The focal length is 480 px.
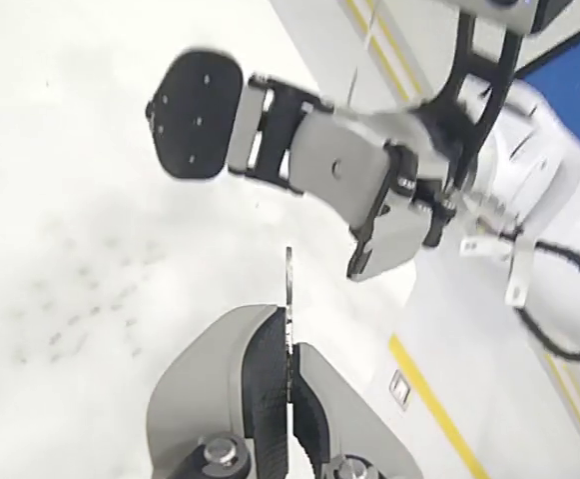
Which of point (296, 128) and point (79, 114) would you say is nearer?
point (296, 128)

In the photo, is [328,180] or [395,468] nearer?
[395,468]

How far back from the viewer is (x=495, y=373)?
263.0 centimetres

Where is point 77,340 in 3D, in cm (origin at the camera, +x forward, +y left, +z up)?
(26.1, 11.9, -5.5)

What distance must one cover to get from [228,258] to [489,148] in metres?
0.199

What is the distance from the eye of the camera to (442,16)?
2.760m

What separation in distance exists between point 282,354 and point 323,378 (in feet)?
0.048

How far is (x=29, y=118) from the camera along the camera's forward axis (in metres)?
0.305

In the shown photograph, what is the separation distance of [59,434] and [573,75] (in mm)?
2853

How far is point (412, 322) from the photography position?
2.091m

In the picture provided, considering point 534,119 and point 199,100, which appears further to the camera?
point 534,119

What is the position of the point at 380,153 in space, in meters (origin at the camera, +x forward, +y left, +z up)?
(0.228, -0.041, 0.038)

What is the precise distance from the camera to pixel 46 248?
0.274 meters

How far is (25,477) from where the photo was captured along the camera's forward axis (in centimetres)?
21.1

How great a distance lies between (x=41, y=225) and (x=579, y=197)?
1.062 feet

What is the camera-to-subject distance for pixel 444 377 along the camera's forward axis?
7.002 ft

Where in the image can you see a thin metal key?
(288, 284)

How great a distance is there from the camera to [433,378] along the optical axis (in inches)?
80.47
